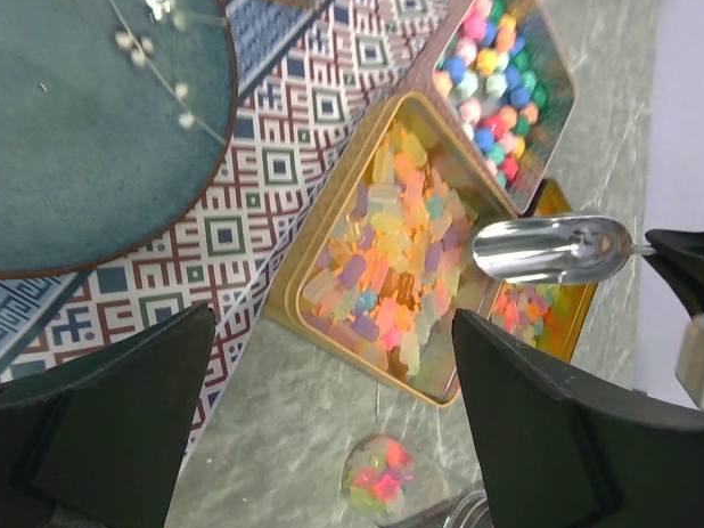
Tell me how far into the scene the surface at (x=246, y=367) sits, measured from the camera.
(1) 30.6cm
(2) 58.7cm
(1) 30.6cm
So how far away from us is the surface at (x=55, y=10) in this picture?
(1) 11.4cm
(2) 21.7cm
(2) 21.7cm
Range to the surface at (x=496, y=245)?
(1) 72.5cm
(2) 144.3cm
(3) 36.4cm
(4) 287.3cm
(3) 36.4cm
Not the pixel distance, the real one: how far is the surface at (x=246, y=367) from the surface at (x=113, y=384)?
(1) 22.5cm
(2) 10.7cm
(1) 22.5cm
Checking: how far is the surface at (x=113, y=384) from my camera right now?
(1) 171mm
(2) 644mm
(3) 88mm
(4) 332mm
(3) 88mm
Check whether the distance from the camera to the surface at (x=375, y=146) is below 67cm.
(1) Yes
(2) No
(1) Yes
